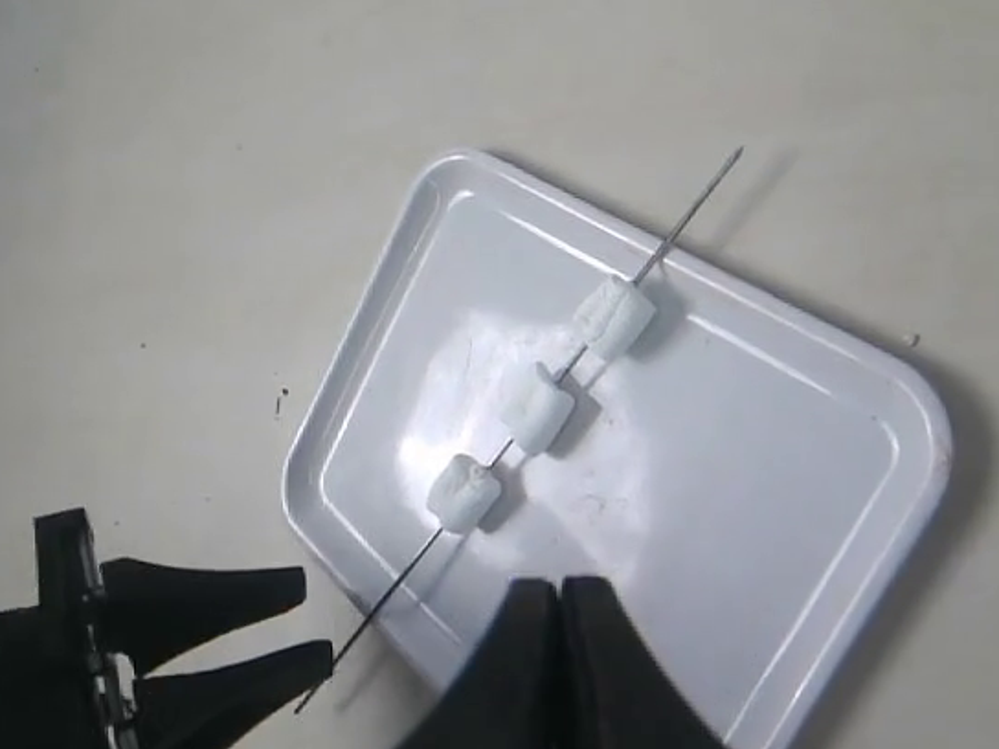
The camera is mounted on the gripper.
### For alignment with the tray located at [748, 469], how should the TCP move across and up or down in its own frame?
right: 63 millimeters / down: 53 millimeters

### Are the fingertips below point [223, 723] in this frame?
no

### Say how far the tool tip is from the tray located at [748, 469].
190 millimeters

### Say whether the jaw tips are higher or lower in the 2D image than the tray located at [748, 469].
lower

